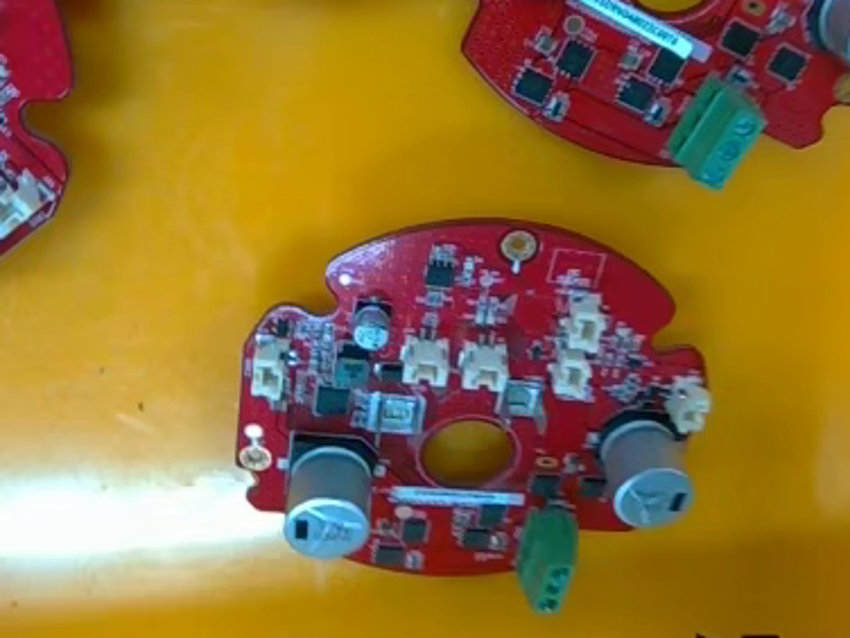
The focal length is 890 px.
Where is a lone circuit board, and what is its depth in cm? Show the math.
Location: (464, 406)
Opposite edges: (245, 346), (684, 453)
Size in the image = sqrt((684 - 245)^2 + (453 - 346)^2) = 452 px
Actual size ≈ 8.8 cm
Depth = focal length * actual size / size in the image = 890 * 8.8 / 452 = 17.3 cm
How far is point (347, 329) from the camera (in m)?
0.163
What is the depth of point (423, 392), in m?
0.172
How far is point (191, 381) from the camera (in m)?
0.175
